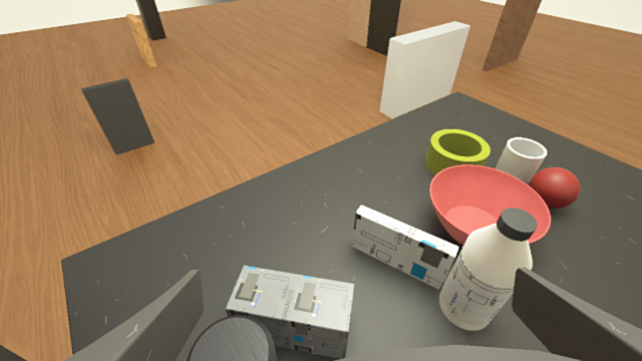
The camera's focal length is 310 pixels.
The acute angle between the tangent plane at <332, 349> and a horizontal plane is 90 degrees.
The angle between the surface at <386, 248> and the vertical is 0 degrees.
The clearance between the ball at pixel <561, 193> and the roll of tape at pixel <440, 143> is 74mm.
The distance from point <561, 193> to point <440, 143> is 209mm.
